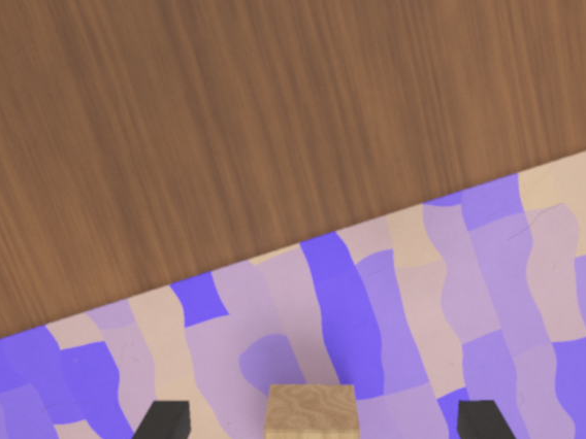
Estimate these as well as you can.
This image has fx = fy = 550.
> Sideways, where's pixel column 88, row 389 compared to the fingertips in cm? Roughly is fine.
left by 9
> Calculate the gripper-frame translation, excluding approach, that aligns the gripper with pixel column 18, row 227. Answer in cm. Roughly is fine.
left by 10, up by 5
> The gripper should point straight at pixel column 20, row 102. How far must it move in each in-plane direction in cm? Roughly is fine.
left by 10, up by 9
> What distance along the pointing axis separates the jaws from the block in cm? Roughly is fine. Leave out the unit.
1
> Given the wrist camera frame, should the end effector be moved up or down to point directly at the block?
down
